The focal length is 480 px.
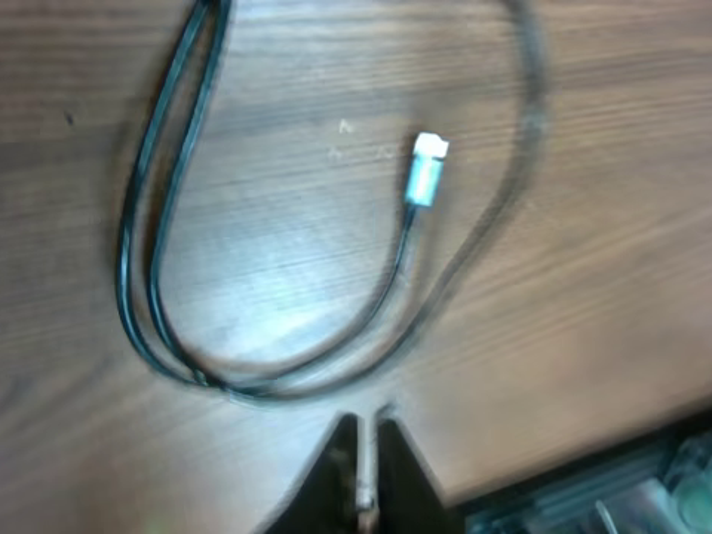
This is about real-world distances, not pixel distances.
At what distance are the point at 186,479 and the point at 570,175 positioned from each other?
0.826 feet

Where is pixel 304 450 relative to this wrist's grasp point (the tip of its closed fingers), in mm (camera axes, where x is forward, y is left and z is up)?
(179, 31, -70)

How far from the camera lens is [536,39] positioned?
0.631 feet

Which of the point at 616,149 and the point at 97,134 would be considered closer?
the point at 97,134

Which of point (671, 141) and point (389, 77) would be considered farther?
point (671, 141)

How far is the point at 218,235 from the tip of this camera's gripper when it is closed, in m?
0.12

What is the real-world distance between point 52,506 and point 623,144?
1.089 feet

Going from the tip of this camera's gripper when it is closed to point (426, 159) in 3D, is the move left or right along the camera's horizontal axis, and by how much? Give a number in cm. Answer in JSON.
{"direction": "right", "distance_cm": 2.7}

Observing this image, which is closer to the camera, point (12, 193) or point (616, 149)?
point (12, 193)

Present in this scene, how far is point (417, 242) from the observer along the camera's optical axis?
22.5cm

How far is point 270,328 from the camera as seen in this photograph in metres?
0.22

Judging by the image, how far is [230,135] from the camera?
0.17 meters

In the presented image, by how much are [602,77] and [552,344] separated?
15.9cm

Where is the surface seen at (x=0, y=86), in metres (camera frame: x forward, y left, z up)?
(0.148, 0.107, 0.054)

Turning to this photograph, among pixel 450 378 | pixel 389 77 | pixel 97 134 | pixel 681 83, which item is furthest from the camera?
pixel 450 378

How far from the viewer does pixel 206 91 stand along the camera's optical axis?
16.4cm

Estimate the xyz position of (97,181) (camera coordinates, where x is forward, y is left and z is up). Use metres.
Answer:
(0.169, 0.089, 0.030)

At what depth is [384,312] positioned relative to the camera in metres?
0.24

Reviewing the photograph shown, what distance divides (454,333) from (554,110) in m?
0.12

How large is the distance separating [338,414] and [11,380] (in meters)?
0.15

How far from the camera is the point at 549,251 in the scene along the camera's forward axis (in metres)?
0.26

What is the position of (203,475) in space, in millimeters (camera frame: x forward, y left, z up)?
(259, 81, -111)

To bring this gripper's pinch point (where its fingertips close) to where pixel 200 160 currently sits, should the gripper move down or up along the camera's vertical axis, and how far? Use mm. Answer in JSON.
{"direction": "up", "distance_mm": 72}

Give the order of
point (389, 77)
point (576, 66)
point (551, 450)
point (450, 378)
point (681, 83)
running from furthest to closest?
point (551, 450) > point (450, 378) > point (681, 83) > point (576, 66) > point (389, 77)

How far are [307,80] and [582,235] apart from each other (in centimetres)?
17.0

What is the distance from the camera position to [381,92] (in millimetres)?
184

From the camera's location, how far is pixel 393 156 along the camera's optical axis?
0.653 feet
